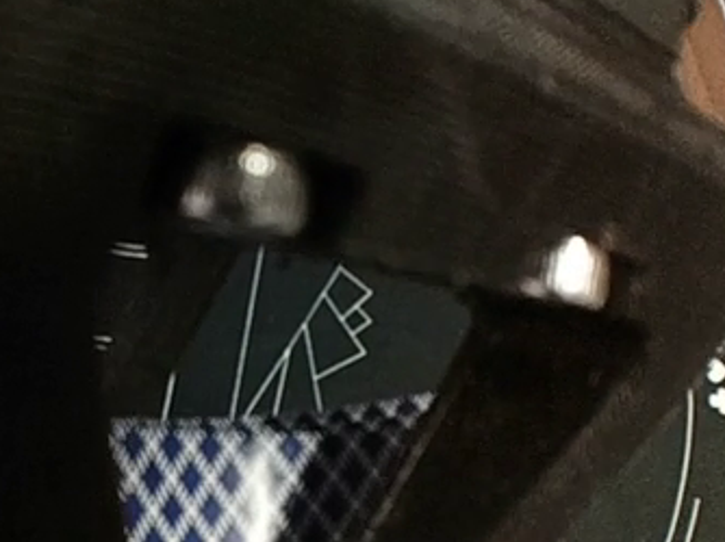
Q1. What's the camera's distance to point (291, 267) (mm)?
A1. 241

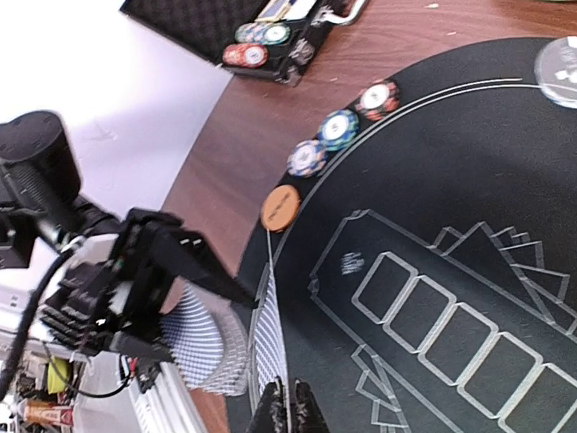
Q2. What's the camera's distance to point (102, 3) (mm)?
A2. 437

